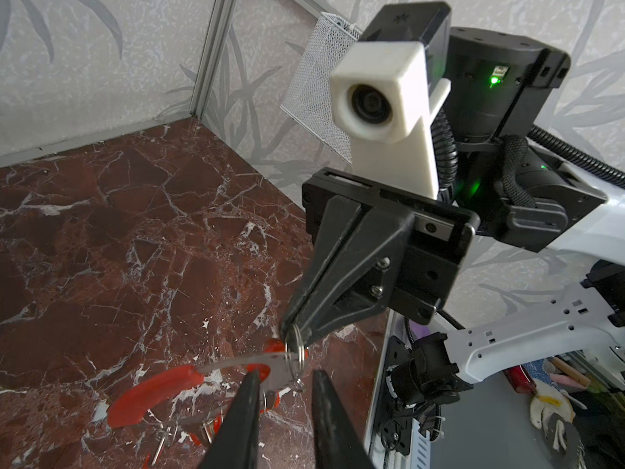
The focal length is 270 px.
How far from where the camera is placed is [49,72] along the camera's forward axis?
403 mm

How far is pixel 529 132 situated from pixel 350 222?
0.543 feet

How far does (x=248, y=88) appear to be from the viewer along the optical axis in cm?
70.6

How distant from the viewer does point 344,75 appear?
106mm

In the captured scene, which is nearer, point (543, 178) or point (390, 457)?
point (543, 178)

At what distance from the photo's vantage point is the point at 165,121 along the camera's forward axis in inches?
25.73

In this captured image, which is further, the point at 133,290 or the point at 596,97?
the point at 596,97

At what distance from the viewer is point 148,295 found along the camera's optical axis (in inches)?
15.63

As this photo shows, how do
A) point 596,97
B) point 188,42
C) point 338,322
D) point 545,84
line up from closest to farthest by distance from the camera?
point 338,322 → point 545,84 → point 596,97 → point 188,42

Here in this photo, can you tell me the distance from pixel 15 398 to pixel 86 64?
1.621 ft

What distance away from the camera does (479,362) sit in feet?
1.385

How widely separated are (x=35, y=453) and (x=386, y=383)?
20.01 inches

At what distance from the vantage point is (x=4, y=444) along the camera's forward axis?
24.3 cm

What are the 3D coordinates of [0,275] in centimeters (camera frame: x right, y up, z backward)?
(-40.0, -4.9, -31.0)

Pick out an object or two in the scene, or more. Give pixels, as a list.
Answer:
- keyring (294, 353)

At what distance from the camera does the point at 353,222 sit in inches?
6.06

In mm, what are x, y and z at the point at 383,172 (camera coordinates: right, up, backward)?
(41, 34, -165)

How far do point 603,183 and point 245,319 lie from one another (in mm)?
444
